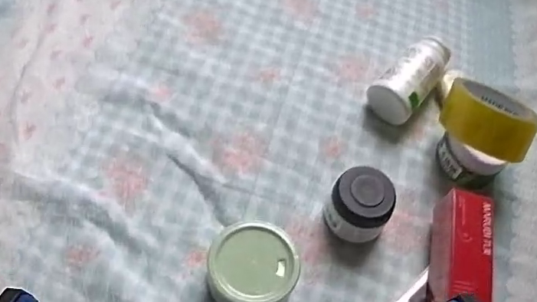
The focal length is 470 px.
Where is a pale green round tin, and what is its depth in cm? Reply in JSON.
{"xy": [253, 269], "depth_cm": 34.3}
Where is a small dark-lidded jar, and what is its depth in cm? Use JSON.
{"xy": [361, 204], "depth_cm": 36.9}
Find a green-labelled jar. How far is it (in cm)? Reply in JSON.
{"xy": [460, 165], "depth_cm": 41.4}
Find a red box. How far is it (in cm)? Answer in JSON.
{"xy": [464, 246], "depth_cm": 34.4}
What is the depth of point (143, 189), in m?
0.41
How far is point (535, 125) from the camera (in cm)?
37.1
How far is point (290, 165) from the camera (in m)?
0.43
